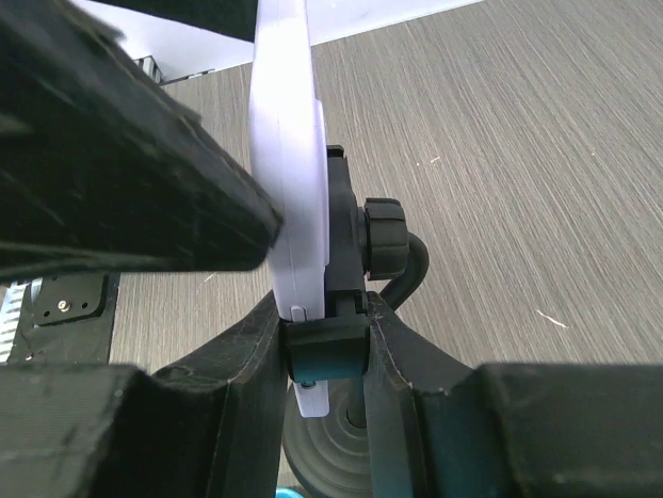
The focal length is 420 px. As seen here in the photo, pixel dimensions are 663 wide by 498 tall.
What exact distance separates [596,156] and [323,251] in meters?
0.391

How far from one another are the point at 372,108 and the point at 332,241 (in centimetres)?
38.4

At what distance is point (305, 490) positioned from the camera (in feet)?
0.945

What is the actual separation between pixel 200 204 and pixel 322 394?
3.68 inches

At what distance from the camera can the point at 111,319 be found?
391 millimetres

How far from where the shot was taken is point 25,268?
0.201 feet

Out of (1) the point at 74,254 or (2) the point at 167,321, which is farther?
(2) the point at 167,321

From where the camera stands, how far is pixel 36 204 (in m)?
0.055

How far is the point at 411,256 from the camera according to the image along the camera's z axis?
150mm

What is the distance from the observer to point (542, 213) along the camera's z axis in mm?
364

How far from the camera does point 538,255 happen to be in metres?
0.345

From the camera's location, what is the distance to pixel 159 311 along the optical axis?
15.23 inches

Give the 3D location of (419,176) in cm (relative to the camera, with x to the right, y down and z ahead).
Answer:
(8.6, -7.1, 40.9)

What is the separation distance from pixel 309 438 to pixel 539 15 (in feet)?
1.752

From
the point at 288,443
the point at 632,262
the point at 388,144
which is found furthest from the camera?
the point at 388,144

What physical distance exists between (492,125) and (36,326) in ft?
1.619

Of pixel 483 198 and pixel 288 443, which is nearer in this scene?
pixel 288 443

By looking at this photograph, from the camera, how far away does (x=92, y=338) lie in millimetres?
383

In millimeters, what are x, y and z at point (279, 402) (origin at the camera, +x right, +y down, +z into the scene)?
(-13, 39, 106)

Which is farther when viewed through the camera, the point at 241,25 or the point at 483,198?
the point at 483,198

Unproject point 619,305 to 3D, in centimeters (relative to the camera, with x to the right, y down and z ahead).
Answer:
(21.9, 4.3, 31.2)

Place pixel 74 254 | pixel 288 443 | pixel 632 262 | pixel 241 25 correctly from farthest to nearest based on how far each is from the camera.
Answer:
pixel 632 262 → pixel 288 443 → pixel 241 25 → pixel 74 254

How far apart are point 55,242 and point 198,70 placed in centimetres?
65.8
